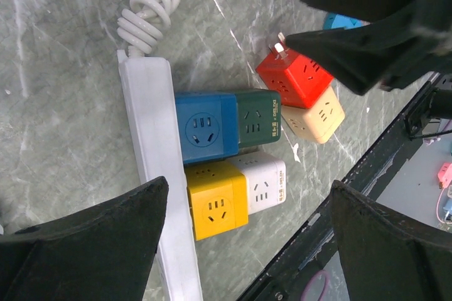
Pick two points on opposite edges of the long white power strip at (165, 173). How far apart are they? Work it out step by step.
True size ≈ 3.4 cm
Edges: (140, 178), (183, 171)
Apparent size = sqrt((183 - 140)^2 + (178 - 171)^2) = 44 px
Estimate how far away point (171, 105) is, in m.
0.20
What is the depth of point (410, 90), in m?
0.56
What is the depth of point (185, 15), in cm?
27.0
